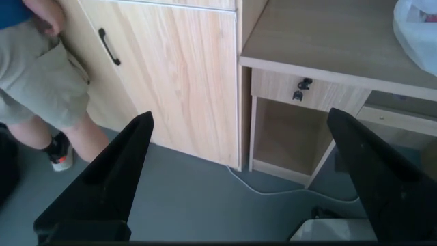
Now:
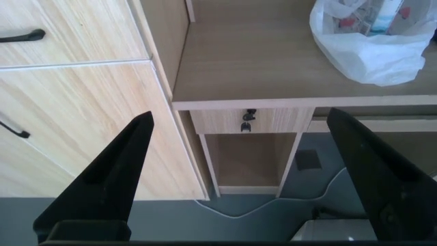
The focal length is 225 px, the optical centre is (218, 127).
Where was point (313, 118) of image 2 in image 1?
[365, 104]
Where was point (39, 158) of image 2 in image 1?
[118, 87]
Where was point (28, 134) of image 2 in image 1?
[119, 62]
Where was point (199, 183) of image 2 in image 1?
[237, 149]
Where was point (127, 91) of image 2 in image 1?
[207, 37]
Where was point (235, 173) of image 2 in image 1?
[272, 153]
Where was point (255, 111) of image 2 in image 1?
[311, 81]
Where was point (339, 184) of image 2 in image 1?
hidden
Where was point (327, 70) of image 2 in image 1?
[395, 59]
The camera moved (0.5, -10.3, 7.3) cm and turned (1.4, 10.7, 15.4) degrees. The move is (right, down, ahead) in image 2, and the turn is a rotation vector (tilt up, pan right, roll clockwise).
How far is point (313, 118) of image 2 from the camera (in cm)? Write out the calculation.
Same point in image 1: (365, 104)
Lens distortion: small
Without the rotation = (365, 104) rotated by (-1.4, -10.7, -15.4) degrees = (302, 82)
Parallax in y = 82 − 118 = -36 px
Pixels from centre = 82 − 127 = -45 px
Depth = (focal length × move down − pixels from centre × move ahead) ÷ parallax = (225 × (-10.3) − (-45) × 7.3) ÷ (-36) = (-2317.5 − (-328.5)) ÷ (-36) = -1989 ÷ (-36) = 55.2 cm
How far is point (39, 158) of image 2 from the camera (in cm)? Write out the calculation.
Same point in image 1: (118, 87)
Lens distortion: small
Without the rotation = (118, 87) rotated by (-1.4, -10.7, -15.4) degrees = (56, 125)
Parallax in y = 125 − 158 = -33 px
Pixels from centre = 125 − 127 = -2 px
Depth = (focal length × move down − pixels from centre × move ahead) ÷ parallax = (225 × (-10.3) − (-2) × 7.3) ÷ (-33) = (-2317.5 − (-14.6)) ÷ (-33) = -2302.9 ÷ (-33) = 69.8 cm
